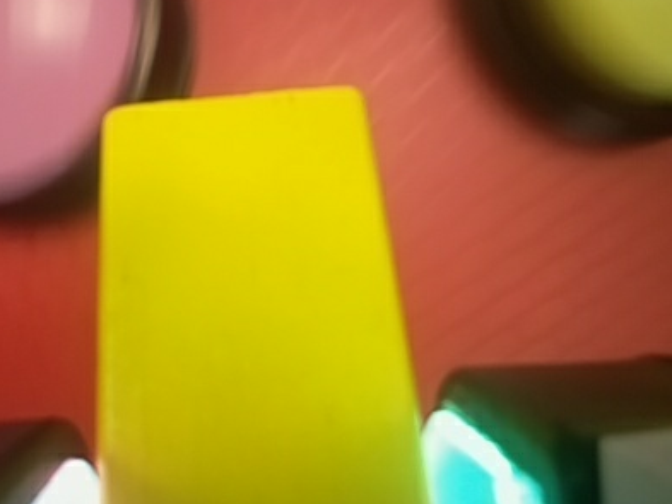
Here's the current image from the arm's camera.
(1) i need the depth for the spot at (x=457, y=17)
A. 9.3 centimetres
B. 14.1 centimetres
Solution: B
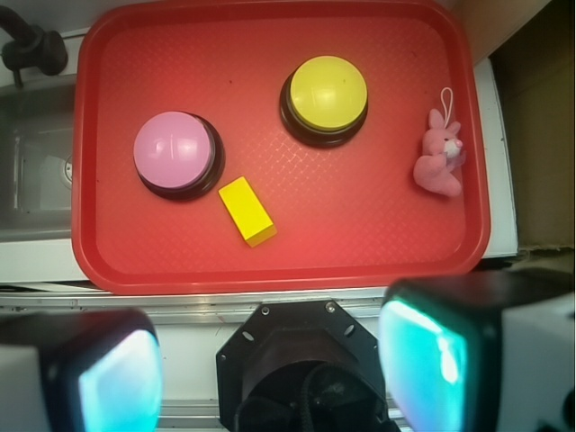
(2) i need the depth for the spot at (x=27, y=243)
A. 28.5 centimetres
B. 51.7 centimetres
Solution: A
